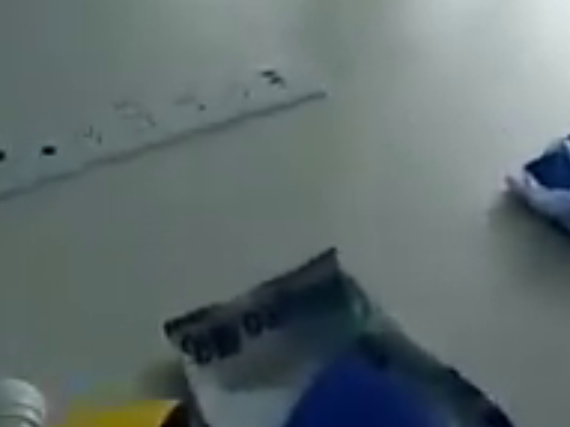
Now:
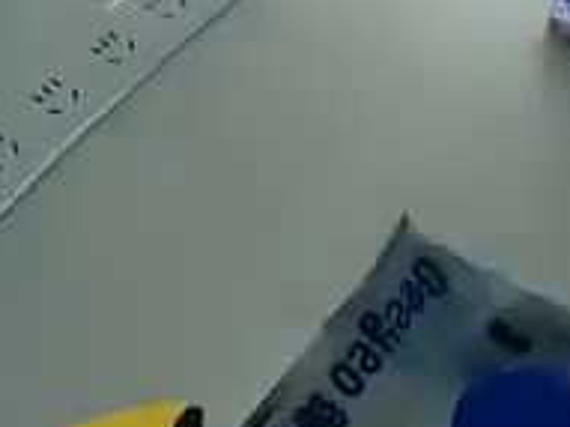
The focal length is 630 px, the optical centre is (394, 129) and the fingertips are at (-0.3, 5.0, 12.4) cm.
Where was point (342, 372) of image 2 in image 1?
[252, 318]
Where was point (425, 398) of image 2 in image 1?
[298, 361]
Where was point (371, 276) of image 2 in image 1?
[296, 272]
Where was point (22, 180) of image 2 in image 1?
[97, 157]
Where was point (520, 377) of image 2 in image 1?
[372, 381]
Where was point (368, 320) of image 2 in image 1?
[281, 296]
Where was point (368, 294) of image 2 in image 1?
[289, 281]
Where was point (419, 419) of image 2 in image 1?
[288, 372]
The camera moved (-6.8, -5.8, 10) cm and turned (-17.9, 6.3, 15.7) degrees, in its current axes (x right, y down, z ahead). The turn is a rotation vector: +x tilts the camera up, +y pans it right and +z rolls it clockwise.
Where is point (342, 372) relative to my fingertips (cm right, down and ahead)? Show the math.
Match in image 1: (252, 318)
Lens distortion: large, but it has little effect on this depth
Without the rotation = (252, 318) rotated by (17.9, -6.3, -15.7) degrees = (216, 160)
Parallax in y = 160 - 372 = -212 px
Pixels from centre = 160 - 129 = 31 px
Depth = (focal length * move down - pixels from centre * move ahead) / parallax = (630 * (-5.8) - 31 * 10) / (-212) = (-3654 - 310) / (-212) = -3964 / (-212) = 18.7 cm
Right of the camera ~ -1.6 cm
Down from the camera ~ 7.6 cm
Offset = (right, down, depth) - fingertips = (-1.6, 7.6, 18.7) - (-0.3, 5.0, 12.4) = (-1.3, 2.6, 6.3) cm
Is that point where the fingertips would close? no
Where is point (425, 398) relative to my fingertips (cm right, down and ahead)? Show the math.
Match in image 1: (298, 361)
Lens distortion: large, but it has little effect on this depth
Without the rotation = (298, 361) rotated by (17.9, -6.3, -15.7) degrees = (273, 184)
Parallax in y = 184 - 398 = -214 px
Pixels from centre = 184 - 129 = 55 px
Depth = (focal length * move down - pixels from centre * move ahead) / parallax = (630 * (-5.8) - 55 * 10) / (-214) = (-3654 - 550) / (-214) = -4204 / (-214) = 19.6 cm
Right of the camera ~ 1.0 cm
Down from the camera ~ 8.9 cm
Offset = (right, down, depth) - fingertips = (1.0, 8.9, 19.6) - (-0.3, 5.0, 12.4) = (1.3, 3.9, 7.2) cm
Is that point where the fingertips would close? no
